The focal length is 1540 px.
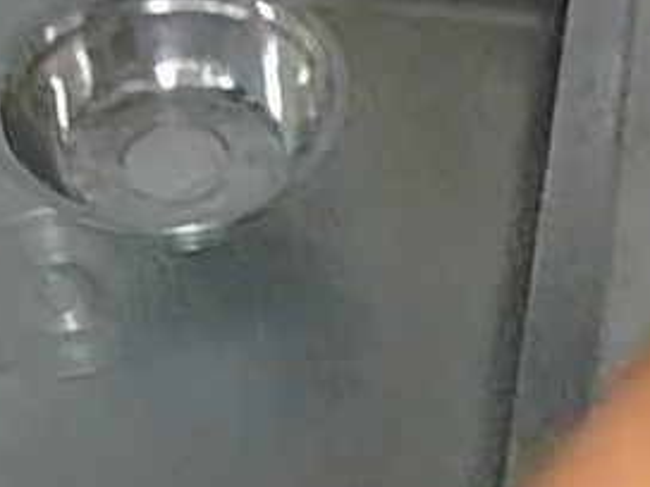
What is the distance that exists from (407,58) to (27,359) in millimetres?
289

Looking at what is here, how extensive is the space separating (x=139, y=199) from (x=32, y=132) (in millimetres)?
70

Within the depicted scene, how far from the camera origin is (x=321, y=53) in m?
0.86

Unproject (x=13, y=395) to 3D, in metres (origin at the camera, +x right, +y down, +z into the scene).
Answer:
(-0.161, 0.078, 0.793)

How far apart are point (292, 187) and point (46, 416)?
180 millimetres

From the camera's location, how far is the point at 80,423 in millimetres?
805

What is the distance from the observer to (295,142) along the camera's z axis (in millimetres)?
781

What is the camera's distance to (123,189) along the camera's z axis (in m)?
0.81

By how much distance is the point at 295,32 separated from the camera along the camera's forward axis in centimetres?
84.8

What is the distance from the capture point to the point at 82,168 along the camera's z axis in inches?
31.66

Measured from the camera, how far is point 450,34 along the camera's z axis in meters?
0.93

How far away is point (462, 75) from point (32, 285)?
0.30 m

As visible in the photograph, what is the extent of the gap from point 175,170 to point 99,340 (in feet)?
0.33

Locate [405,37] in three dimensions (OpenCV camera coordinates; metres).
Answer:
(0.047, -0.121, 0.907)

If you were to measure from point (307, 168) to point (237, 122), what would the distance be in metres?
0.10

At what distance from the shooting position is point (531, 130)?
960 mm

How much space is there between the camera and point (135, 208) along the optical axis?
0.81 m

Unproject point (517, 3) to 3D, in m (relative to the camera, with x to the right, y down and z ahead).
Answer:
(0.117, -0.146, 0.946)
